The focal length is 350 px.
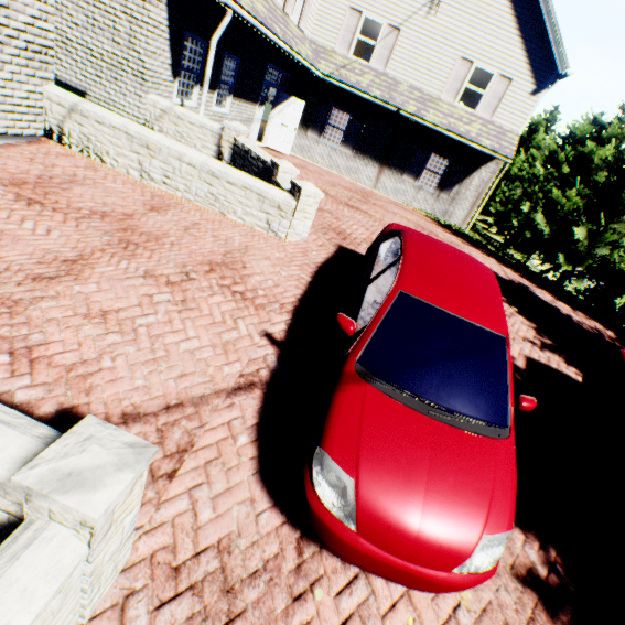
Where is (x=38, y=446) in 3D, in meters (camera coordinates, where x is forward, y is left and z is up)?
(2.00, 1.50, -0.74)

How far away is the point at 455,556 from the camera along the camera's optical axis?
99.9 inches

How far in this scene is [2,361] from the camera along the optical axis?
323 centimetres

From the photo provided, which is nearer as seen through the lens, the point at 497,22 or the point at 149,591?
the point at 149,591

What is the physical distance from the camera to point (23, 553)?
1713mm

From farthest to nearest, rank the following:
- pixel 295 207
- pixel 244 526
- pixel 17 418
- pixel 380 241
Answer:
pixel 295 207 → pixel 380 241 → pixel 244 526 → pixel 17 418

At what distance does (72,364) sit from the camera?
11.3 feet

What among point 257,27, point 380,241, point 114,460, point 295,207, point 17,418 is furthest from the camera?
point 257,27

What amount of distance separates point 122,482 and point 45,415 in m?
1.78

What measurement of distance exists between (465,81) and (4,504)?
60.7ft

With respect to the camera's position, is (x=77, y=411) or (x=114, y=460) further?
(x=77, y=411)

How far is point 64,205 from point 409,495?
5864 millimetres

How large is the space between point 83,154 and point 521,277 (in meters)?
12.2

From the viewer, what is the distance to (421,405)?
315cm

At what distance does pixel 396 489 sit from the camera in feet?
8.65

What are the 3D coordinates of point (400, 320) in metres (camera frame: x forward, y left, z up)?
(3.49, -0.89, -0.08)

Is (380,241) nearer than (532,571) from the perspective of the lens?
No

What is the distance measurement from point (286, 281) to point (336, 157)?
45.0ft

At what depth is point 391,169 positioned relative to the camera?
16.8 meters

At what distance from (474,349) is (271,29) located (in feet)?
35.4

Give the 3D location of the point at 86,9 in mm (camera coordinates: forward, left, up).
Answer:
(8046, 4885, 6574)

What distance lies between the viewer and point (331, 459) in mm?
2728

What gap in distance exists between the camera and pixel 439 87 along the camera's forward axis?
1504cm
